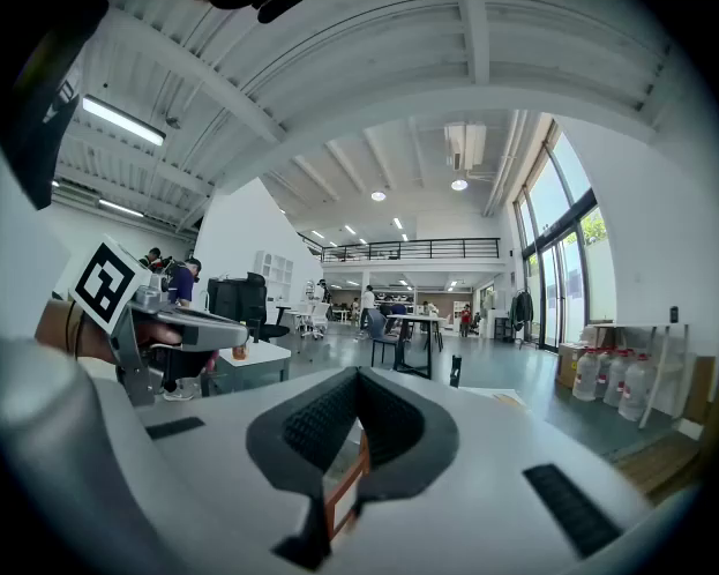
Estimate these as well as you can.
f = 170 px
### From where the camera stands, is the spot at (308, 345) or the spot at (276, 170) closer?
Closer: the spot at (308, 345)

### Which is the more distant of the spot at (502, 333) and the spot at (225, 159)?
I think the spot at (502, 333).

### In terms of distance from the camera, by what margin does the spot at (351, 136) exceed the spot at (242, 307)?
The spot at (351, 136) is 2.59 m farther back.

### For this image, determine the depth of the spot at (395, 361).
Roughly 2.03 m from the viewpoint.

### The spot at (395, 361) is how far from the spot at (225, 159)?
~3.55 m

